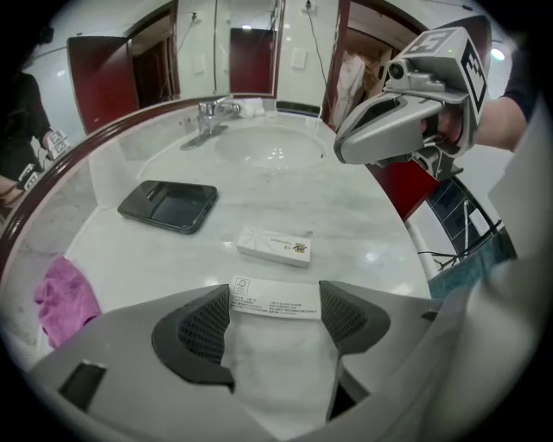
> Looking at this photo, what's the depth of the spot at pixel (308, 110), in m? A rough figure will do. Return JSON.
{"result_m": 0.80}
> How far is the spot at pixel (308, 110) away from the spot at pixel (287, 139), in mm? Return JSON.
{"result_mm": 695}
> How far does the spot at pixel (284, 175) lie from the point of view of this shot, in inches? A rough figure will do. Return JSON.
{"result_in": 10}
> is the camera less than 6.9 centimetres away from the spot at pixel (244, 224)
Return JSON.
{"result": false}
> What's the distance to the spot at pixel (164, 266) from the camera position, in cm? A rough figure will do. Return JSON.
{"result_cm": 11}
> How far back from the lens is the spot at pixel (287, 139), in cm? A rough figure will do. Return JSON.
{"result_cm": 41}
